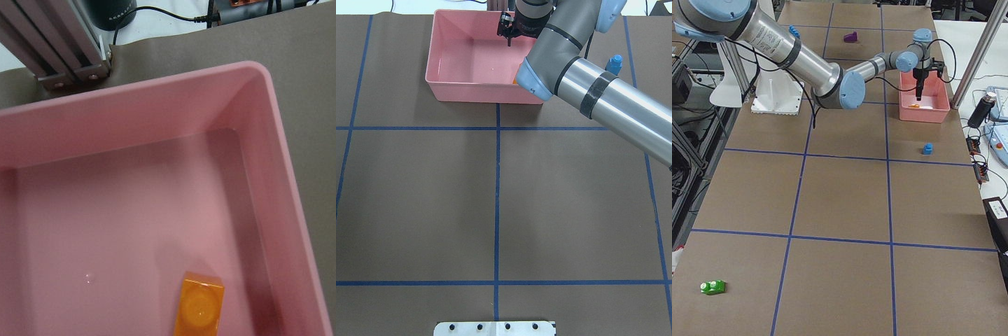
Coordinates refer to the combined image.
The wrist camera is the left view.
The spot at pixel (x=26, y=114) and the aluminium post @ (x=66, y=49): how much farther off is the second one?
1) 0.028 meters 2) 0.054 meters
2) 0.054 meters
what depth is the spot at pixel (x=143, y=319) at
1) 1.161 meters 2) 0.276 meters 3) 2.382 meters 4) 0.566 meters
2) 0.276 meters
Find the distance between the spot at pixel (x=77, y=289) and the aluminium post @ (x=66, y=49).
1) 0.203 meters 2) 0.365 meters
1) 0.203 meters
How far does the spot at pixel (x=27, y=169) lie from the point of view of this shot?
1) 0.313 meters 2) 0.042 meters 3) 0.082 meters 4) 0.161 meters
1) 0.313 meters
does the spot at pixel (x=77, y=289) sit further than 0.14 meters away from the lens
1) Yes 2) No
1) Yes
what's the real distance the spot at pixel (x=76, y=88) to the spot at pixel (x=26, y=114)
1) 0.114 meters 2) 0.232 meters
1) 0.114 meters
